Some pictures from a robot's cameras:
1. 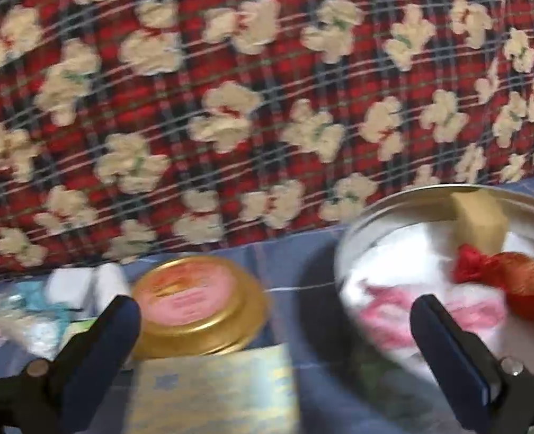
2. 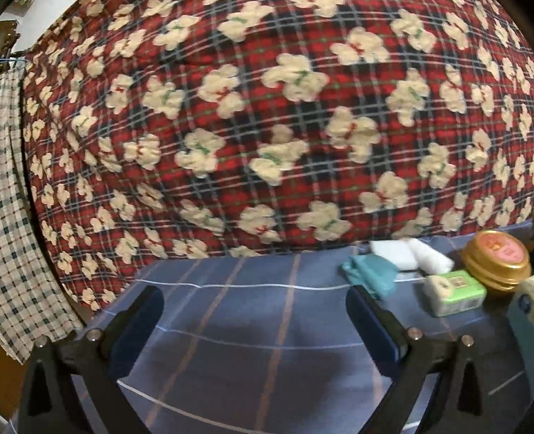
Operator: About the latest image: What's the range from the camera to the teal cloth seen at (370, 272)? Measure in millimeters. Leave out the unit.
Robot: 235
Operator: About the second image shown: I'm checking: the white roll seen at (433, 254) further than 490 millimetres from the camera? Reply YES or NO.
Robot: NO.
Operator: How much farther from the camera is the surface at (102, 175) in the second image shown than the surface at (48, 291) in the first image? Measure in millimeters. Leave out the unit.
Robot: 73
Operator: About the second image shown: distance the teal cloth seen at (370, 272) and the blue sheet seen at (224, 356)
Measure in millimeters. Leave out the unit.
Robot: 187
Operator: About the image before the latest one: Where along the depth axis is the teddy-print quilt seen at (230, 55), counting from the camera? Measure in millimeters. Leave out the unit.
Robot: 290
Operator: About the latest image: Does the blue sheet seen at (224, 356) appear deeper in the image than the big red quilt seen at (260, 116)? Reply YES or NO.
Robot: NO.
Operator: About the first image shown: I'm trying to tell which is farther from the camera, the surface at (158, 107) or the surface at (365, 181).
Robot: surface at (365, 181)
